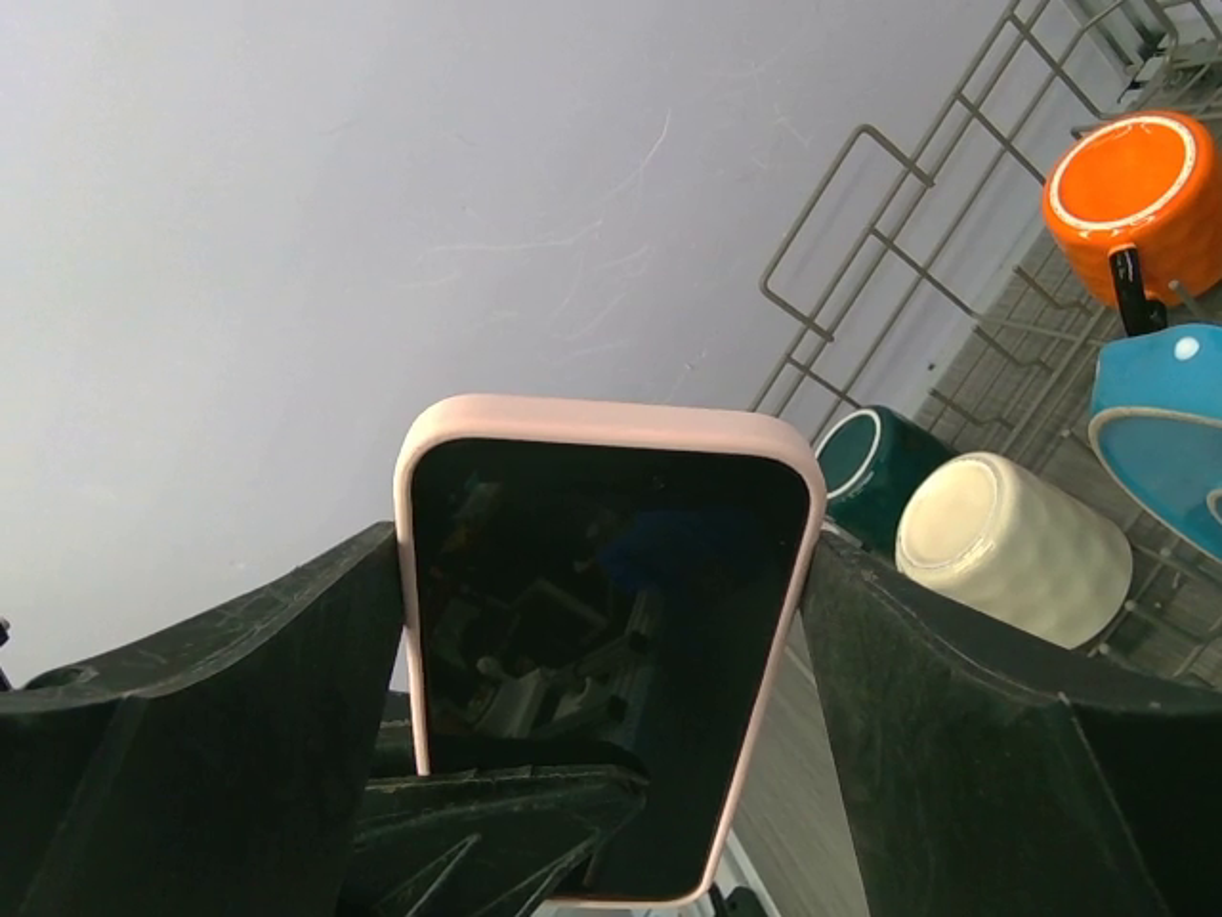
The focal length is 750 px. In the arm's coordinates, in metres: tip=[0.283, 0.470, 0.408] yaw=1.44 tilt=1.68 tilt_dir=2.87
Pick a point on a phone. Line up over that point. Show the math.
Phone: pixel (604, 558)
Spot straight below the gripper: (599, 548)
Offset right in the picture ≈ 0.002 m
Offset up in the picture ≈ -0.004 m
Picture right, in the arm's axes = (cos(yaw), sin(yaw)) = (cos(1.44), sin(1.44)) = (0.130, 0.991)
Picture up, in the arm's axes = (-sin(yaw), cos(yaw)) = (-0.991, 0.130)
Move = offset right · picture right + offset up · picture up = 0.002 · (0.130, 0.991) + (-0.004) · (-0.991, 0.130) = (0.004, 0.001) m
New position = tip + move = (0.283, 0.470) + (0.004, 0.001) = (0.287, 0.471) m
Length of the move = √(0.004² + 0.001²) = 0.004 m
Lined up to begin with (within 0.02 m)? 0.004 < 0.02, so yes
